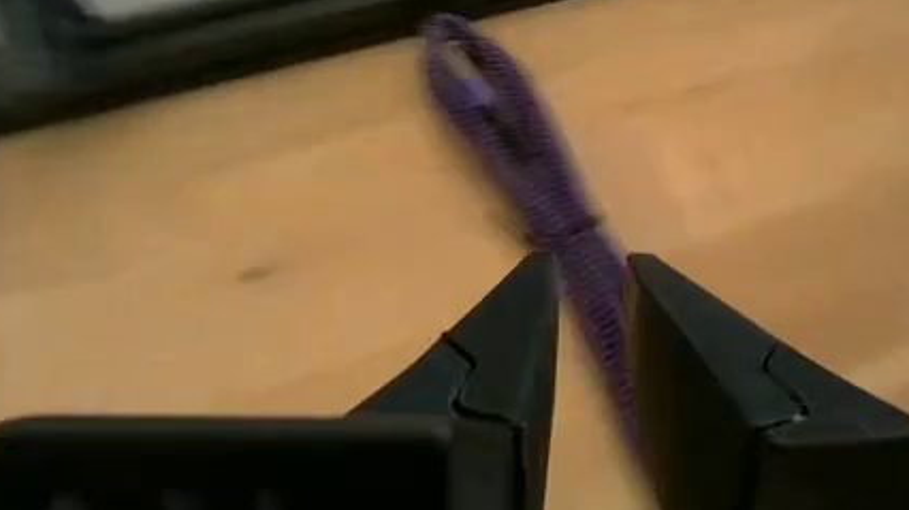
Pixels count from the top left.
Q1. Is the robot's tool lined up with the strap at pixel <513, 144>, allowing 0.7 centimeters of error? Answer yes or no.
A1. no

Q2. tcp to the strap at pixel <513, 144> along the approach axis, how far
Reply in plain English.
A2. The forward distance from the fingertips along the gripper's axis to the strap at pixel <513, 144> is 10.5 centimeters.

